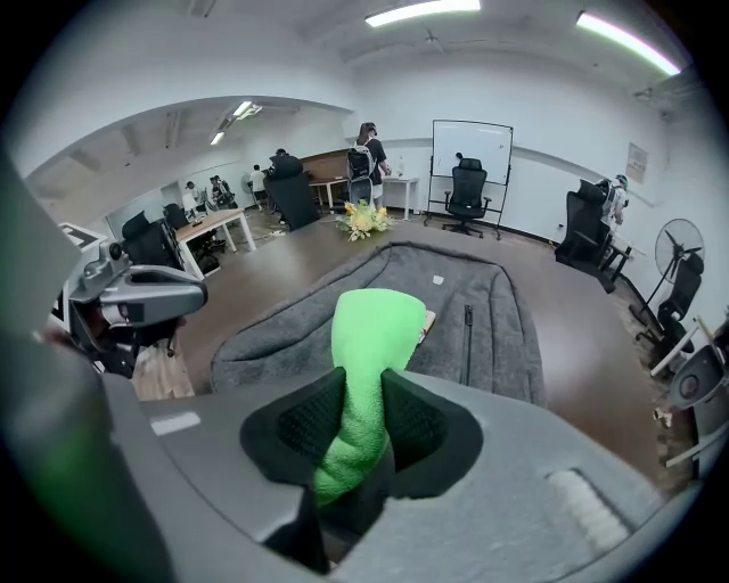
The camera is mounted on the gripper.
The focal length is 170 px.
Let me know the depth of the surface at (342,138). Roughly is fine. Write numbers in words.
three hundred eight centimetres
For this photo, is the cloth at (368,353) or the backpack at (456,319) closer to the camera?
the cloth
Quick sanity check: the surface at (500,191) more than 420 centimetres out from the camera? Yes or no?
no
